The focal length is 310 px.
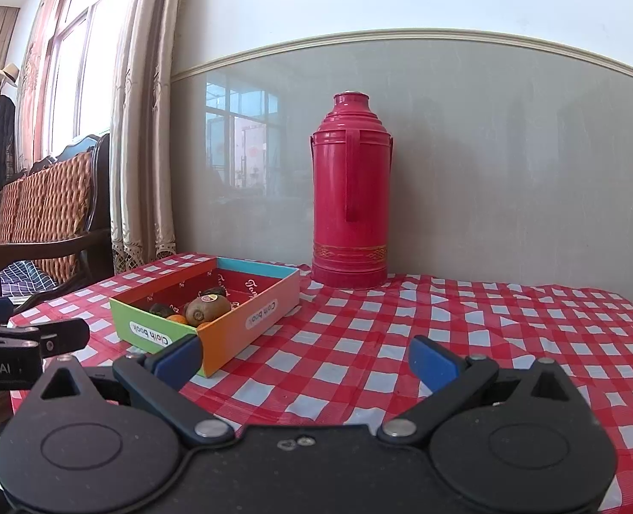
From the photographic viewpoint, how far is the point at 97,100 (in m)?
1.098

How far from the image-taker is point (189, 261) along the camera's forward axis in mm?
756

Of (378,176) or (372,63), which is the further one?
(372,63)

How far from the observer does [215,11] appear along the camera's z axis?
720 mm

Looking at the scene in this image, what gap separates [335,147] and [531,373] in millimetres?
514

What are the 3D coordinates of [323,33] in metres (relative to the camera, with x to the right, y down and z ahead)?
(0.022, -0.542, 0.634)

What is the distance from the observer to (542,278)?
57.5 centimetres

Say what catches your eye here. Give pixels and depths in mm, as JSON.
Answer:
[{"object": "kiwi", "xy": [208, 310], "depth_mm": 355}, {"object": "box", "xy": [246, 318], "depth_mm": 364}]

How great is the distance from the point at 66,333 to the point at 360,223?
48.6 cm

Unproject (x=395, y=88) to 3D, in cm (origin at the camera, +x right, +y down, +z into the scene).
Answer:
(17.5, -36.9, 61.5)

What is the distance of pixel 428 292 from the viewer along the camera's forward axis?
1.796 ft

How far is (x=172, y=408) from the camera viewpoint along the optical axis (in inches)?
2.33

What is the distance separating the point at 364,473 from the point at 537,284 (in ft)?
2.367

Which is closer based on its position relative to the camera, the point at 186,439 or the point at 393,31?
the point at 186,439

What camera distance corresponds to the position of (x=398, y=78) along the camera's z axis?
0.606m

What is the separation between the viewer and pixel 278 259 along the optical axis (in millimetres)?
799

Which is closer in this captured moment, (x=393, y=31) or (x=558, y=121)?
(x=558, y=121)

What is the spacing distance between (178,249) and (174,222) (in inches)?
3.29
